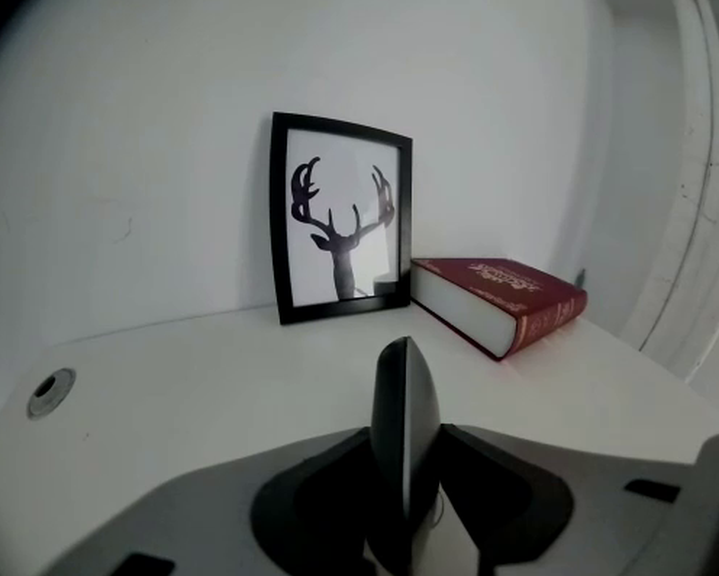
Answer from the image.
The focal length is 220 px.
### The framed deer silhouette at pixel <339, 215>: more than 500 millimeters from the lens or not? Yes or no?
No

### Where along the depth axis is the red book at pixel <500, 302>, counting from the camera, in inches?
Roughly 6.8 inches from the viewpoint.

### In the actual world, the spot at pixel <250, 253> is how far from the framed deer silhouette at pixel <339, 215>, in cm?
10.2 centimeters

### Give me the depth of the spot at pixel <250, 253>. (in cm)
It's 22.8 centimeters away.

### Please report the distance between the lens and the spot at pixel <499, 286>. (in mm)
The camera is 211 millimeters from the spot at pixel <499, 286>.

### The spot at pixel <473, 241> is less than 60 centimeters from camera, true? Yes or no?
Yes

